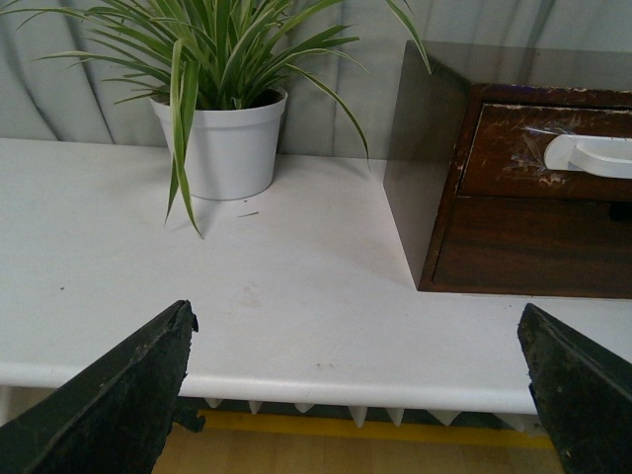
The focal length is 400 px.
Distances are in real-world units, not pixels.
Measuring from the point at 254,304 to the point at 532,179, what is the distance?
278 millimetres

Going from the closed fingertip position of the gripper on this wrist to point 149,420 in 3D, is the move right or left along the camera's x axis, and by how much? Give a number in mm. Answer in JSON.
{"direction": "left", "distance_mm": 43}

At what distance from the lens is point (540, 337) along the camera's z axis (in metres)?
0.09

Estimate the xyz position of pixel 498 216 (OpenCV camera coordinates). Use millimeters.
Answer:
(166, -24, 358)

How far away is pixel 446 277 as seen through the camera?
1.315 feet

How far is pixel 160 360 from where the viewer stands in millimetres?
81

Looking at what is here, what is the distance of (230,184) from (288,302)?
22.4cm

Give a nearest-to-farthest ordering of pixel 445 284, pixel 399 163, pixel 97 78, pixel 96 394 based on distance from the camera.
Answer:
pixel 96 394, pixel 445 284, pixel 399 163, pixel 97 78

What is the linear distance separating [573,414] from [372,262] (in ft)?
1.23

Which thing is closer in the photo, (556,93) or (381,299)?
(556,93)

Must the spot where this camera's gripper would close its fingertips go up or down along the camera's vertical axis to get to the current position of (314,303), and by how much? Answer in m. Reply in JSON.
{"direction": "down", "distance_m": 0.039}

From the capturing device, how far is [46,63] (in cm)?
61.0

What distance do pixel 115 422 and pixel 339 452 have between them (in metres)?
1.01

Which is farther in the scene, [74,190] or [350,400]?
[74,190]

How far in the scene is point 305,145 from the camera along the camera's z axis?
0.69 metres

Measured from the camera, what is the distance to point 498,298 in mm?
410

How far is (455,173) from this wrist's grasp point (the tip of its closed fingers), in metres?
0.27

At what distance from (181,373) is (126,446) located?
2.2 centimetres

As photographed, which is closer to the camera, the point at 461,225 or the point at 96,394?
the point at 96,394

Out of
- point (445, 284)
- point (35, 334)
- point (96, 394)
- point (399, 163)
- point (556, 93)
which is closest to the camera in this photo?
point (96, 394)

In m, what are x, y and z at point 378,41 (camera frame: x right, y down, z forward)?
(0.093, -0.298, 0.582)

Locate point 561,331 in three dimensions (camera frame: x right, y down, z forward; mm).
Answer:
(55, 20, 87)

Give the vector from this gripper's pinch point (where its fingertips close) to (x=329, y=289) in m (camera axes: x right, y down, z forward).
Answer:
(0.005, 0.028, 0.308)

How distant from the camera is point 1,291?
0.38m

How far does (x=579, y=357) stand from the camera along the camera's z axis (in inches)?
3.10

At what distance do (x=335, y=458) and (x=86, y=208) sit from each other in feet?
2.60

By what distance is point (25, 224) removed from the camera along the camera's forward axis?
1.569 feet
